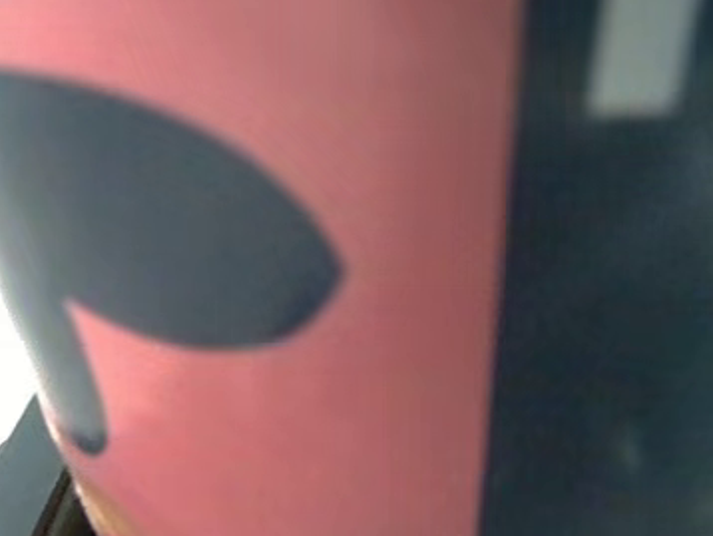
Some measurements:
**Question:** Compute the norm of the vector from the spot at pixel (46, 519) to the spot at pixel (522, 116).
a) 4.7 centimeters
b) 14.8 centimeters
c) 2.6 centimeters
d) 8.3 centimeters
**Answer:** a)

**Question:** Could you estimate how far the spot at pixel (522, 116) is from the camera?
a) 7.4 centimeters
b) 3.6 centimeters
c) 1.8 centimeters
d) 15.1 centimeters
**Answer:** b)

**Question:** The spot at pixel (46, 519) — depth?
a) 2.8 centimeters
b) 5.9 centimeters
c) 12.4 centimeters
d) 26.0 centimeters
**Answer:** b)

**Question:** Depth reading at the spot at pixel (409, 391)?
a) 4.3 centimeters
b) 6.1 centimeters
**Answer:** a)

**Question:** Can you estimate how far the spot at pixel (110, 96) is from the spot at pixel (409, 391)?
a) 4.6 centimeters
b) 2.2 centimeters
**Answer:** b)

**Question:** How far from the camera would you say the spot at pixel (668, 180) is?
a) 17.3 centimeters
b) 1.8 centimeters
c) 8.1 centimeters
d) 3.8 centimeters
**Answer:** d)

